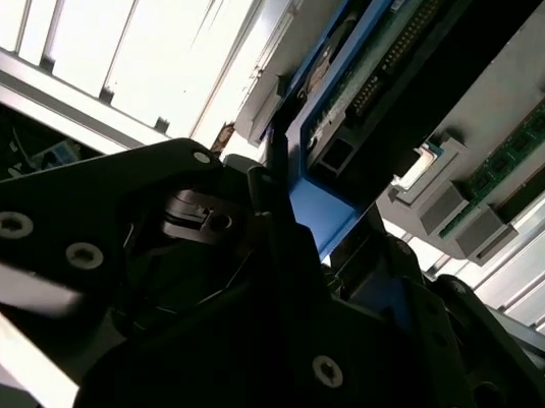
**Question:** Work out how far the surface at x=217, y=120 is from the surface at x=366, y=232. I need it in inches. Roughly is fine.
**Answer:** Just about 7 in.

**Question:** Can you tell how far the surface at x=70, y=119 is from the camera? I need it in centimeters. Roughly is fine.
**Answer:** It's about 27 cm away.

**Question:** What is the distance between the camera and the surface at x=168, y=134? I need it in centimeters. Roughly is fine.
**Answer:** The surface at x=168, y=134 sits about 28 cm away.

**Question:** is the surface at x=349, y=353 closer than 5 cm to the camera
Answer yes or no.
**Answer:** no

